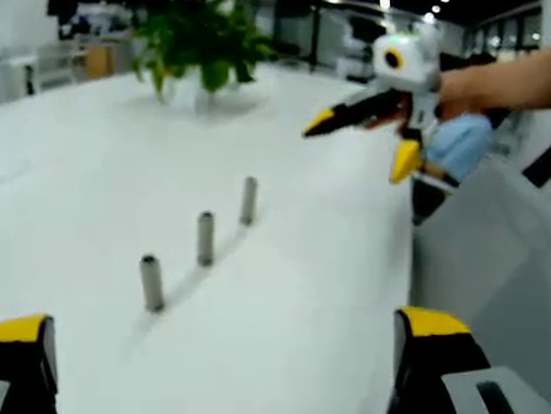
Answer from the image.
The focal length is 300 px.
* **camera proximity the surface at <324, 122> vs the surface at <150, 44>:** The surface at <324, 122>.
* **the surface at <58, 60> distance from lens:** 214.6 cm.
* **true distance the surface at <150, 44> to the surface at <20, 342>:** 80.9 cm.
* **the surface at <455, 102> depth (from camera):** 31.8 cm.
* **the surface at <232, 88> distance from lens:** 99.8 cm.
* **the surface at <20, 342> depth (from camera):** 6.1 cm.
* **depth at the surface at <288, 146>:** 59.8 cm.
